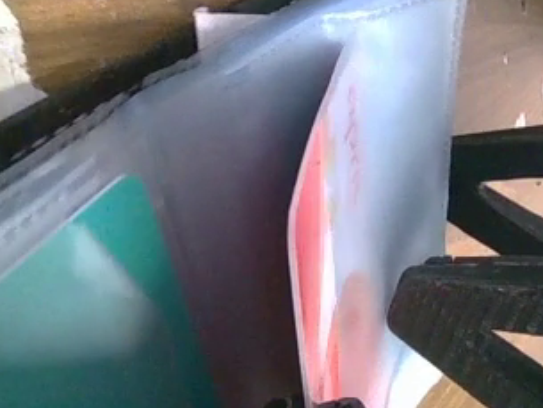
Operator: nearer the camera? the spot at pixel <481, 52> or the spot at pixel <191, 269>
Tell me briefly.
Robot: The nearer one is the spot at pixel <191, 269>.
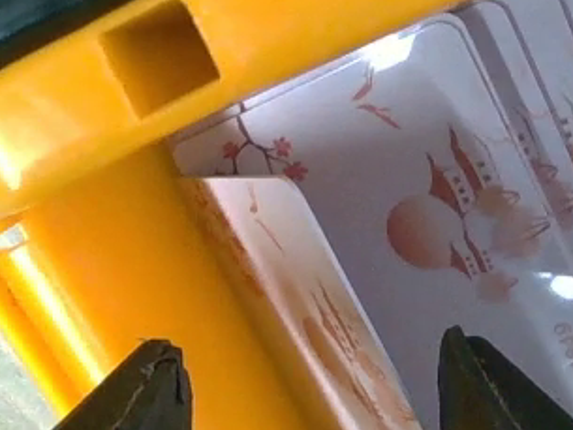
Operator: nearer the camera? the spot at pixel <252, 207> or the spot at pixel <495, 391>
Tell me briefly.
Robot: The nearer one is the spot at pixel <495, 391>.
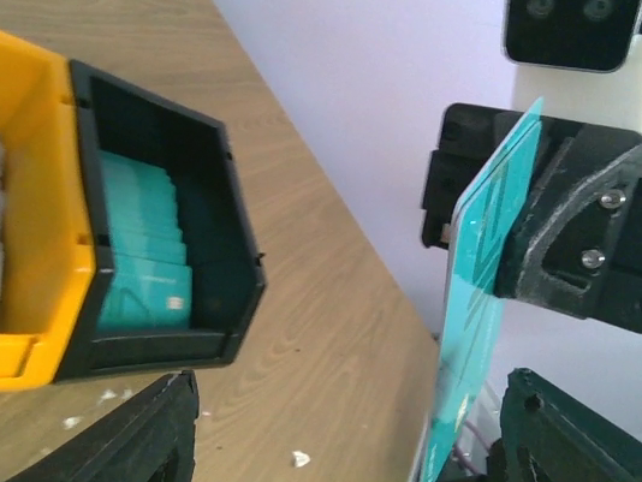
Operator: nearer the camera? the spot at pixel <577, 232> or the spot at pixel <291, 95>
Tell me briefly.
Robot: The nearer one is the spot at pixel <577, 232>.
